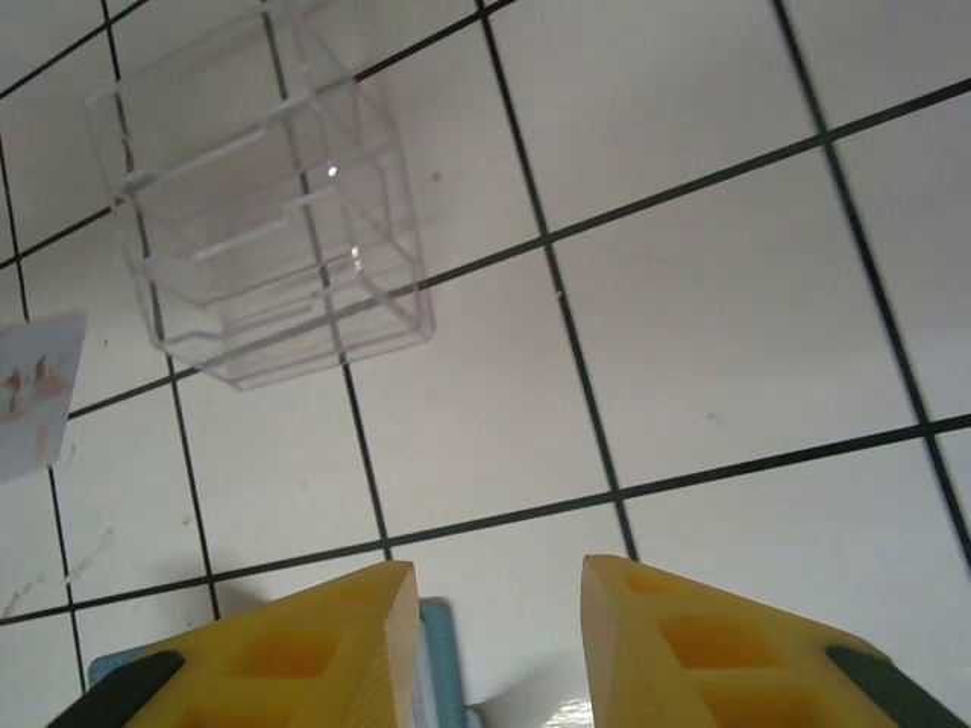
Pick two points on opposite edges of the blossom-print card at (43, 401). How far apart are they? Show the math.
Real size ≈ 8.2 cm
Opposite edges: (43, 319), (43, 466)
Size in the image = 466 − 319 = 147 px
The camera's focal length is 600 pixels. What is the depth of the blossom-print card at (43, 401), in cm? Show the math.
Distance from the camera = focal length × real size ÷ size in the image = 600 × 8.2 ÷ 147 = 33.5 cm
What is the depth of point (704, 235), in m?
0.211
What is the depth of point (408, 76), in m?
0.255
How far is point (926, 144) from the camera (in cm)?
18.8
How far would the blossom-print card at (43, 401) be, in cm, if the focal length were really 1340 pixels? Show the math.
Distance from the camera = focal length × real size ÷ size in the image = 1340 × 8.2 ÷ 147 = 74.7 cm
